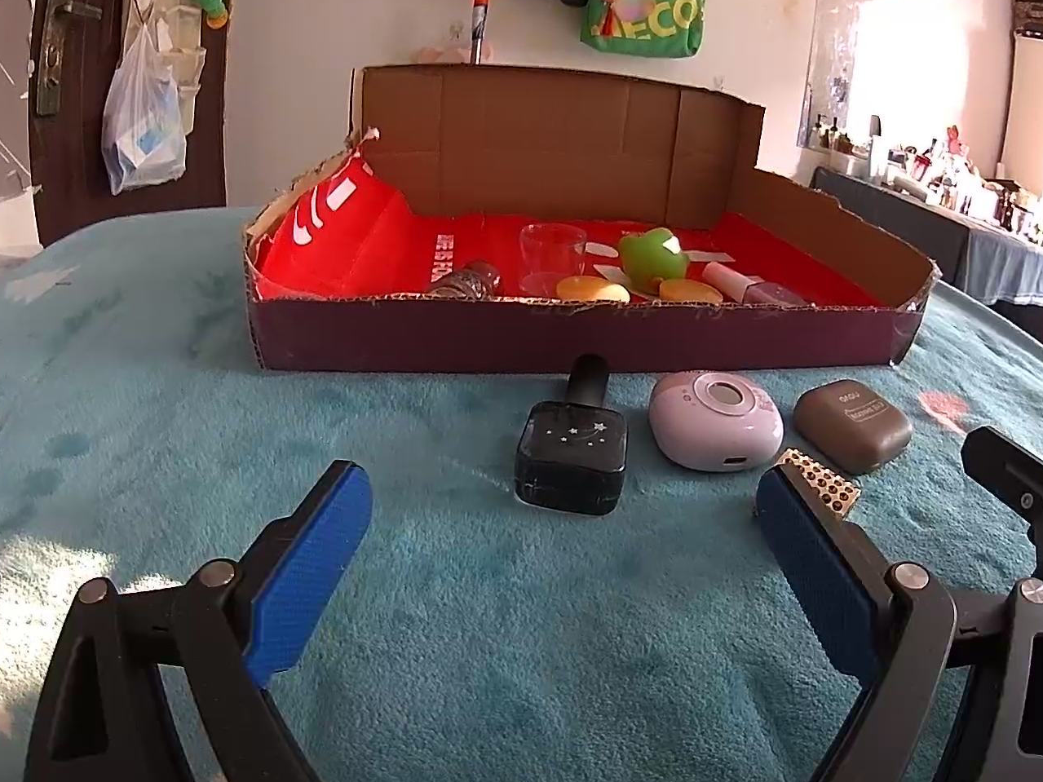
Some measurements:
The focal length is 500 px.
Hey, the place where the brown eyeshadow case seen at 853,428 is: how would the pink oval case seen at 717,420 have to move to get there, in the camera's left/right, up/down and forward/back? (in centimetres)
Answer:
right by 6 centimeters, then down by 1 centimeter, then forward by 1 centimeter
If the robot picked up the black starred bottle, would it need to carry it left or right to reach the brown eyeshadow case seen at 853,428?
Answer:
right
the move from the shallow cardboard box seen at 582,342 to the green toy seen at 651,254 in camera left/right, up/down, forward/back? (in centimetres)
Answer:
right by 5 centimeters, then up by 5 centimeters, then forward by 9 centimeters
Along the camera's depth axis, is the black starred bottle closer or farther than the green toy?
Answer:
closer
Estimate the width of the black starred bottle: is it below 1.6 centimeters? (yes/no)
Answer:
no
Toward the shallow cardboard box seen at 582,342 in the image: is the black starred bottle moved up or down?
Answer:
up
